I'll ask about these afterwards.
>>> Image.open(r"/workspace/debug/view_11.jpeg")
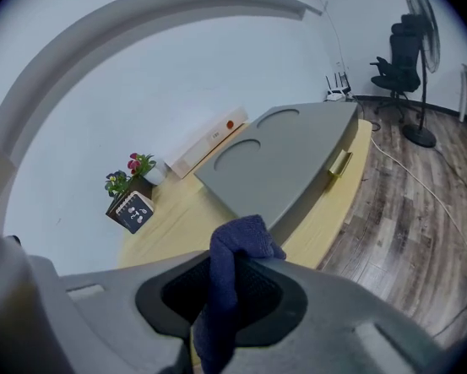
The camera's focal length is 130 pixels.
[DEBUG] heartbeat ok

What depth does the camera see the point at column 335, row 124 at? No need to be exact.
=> 0.13 metres
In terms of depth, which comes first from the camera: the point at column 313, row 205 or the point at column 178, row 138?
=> the point at column 313, row 205
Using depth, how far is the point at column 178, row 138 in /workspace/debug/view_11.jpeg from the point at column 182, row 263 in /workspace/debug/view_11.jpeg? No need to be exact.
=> 0.58 metres
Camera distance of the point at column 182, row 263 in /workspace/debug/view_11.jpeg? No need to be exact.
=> 0.07 metres
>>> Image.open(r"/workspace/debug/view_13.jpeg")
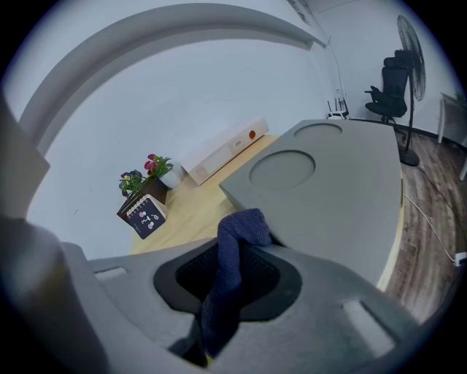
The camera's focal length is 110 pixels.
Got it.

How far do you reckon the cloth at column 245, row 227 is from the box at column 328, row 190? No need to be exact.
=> 0.08 metres
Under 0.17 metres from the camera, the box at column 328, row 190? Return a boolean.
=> true
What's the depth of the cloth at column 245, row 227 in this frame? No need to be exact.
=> 0.10 metres
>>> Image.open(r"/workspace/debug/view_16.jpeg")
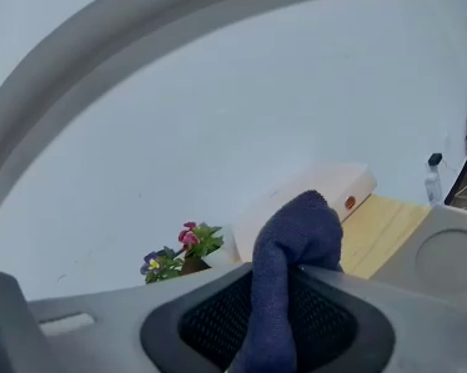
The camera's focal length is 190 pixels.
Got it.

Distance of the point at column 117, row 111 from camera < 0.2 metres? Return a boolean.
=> false
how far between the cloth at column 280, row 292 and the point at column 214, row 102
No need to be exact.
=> 0.51 metres
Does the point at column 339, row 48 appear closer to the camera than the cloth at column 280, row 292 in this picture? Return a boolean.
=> false
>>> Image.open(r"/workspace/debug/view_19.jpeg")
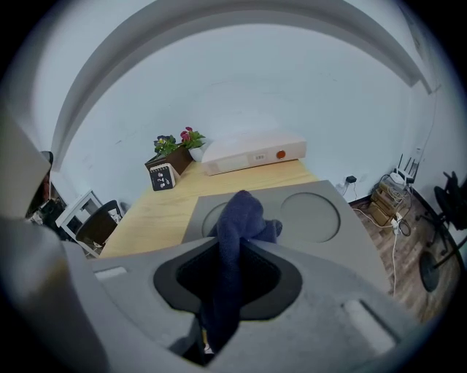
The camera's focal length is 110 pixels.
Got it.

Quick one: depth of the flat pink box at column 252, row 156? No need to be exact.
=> 0.31 metres
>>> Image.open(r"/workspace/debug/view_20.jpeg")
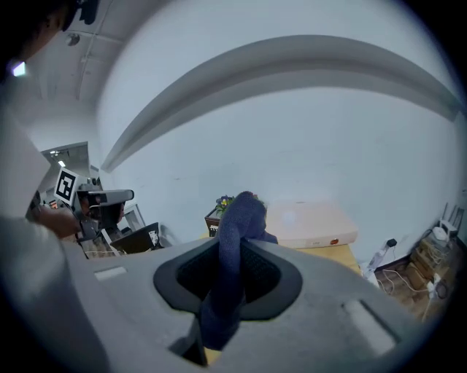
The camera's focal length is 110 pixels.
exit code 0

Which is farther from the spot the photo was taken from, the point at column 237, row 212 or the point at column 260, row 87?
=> the point at column 260, row 87
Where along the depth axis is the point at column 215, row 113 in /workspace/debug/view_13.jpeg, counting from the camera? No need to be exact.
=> 0.49 metres
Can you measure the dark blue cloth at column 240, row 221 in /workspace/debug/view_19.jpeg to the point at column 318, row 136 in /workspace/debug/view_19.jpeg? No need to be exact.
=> 0.66 metres
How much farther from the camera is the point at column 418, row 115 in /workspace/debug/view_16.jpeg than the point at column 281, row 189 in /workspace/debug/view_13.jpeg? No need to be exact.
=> 0.48 metres
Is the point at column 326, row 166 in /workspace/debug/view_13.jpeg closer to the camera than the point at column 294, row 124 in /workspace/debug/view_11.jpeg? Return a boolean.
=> true
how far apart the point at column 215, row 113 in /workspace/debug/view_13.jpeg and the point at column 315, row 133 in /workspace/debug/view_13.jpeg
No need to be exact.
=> 0.49 metres
